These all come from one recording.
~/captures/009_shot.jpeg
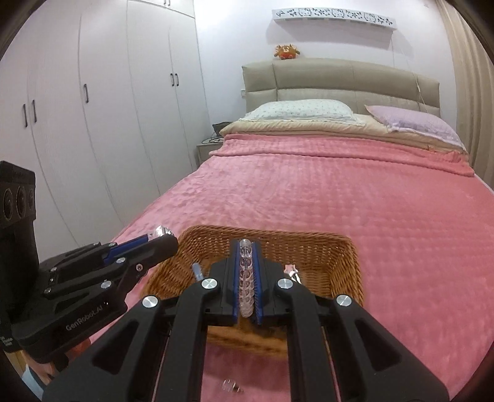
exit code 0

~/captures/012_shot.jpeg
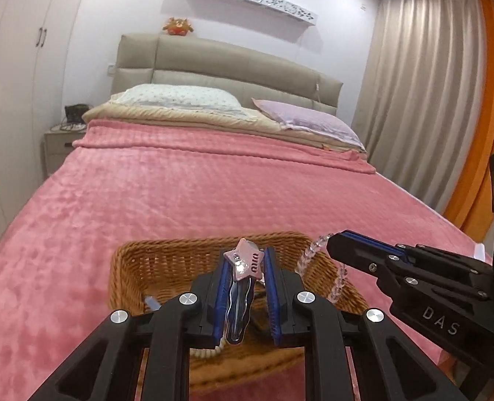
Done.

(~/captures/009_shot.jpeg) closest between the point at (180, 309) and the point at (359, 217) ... The point at (180, 309).
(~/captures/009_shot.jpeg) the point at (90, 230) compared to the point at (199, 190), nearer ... The point at (199, 190).
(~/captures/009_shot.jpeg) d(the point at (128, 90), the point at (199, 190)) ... 104cm.
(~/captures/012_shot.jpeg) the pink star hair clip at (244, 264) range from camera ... 11cm.
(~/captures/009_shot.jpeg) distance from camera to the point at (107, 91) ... 81cm.
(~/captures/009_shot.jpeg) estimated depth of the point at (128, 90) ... 96cm.
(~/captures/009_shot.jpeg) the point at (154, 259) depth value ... 12cm.
